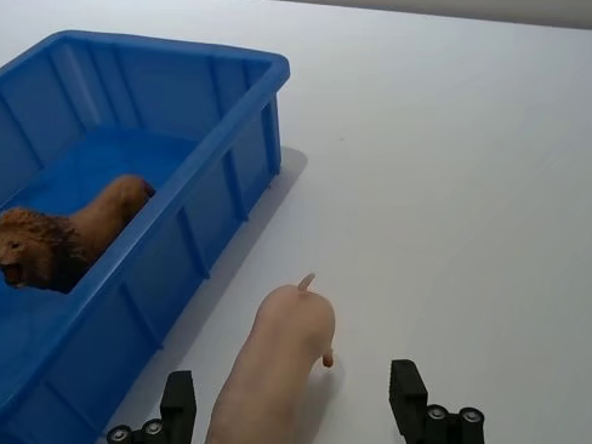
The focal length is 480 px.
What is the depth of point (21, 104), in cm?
30.8
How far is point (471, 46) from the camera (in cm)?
40.4
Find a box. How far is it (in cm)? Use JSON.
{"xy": [257, 64], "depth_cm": 28.0}
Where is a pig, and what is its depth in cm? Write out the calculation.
Position in the image: (266, 385)
Opposite edges: (230, 374), (301, 408)
Size in the image = sqrt((301 - 230)^2 + (408 - 374)^2) = 79 px
Physical size ≈ 3.1 cm
Distance from the camera = focal length * physical size / size in the image = 480 * 3.1 / 79 = 18.8 cm
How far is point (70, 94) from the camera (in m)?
0.34
